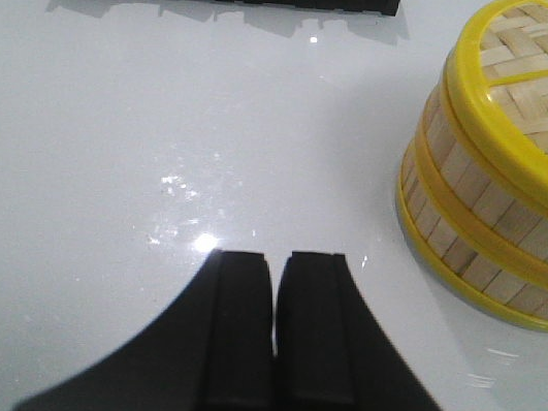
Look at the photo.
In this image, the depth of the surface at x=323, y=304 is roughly 0.097 meters.
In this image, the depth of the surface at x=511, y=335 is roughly 0.380 meters.
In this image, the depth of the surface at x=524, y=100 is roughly 0.304 meters.
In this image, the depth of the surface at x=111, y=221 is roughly 0.406 meters.
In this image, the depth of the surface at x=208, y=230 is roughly 0.409 meters.
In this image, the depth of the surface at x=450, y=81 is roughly 0.335 meters.
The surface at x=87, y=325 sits 0.357 meters from the camera.
